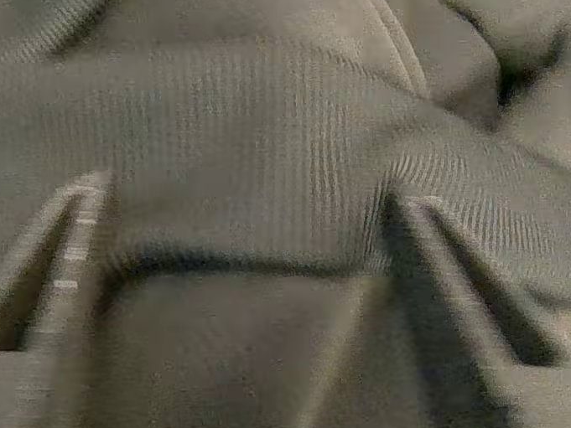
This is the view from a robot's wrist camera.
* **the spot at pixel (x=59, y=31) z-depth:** 5.2 inches
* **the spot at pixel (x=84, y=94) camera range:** 5.0 inches
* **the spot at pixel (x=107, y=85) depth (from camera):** 5.0 inches
